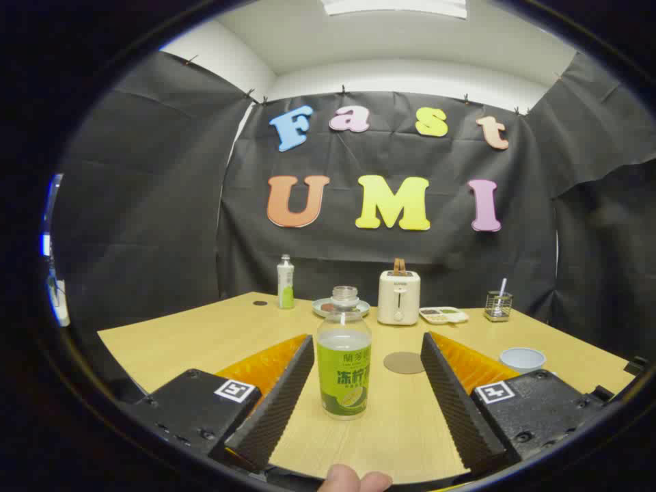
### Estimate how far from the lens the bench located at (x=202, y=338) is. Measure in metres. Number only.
0.400

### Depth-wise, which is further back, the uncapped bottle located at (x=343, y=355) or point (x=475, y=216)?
point (x=475, y=216)

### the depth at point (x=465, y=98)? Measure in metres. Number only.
0.862

